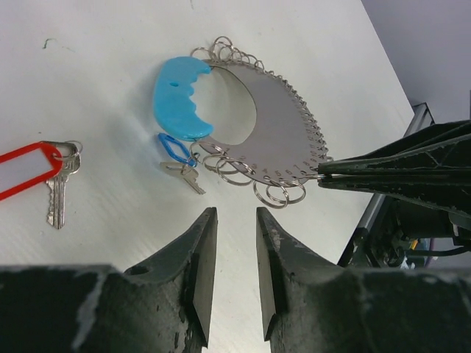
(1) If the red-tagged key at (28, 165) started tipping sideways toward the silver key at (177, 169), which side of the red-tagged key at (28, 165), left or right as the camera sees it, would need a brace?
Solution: Right
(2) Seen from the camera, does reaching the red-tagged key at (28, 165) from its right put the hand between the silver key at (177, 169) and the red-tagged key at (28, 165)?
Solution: Yes
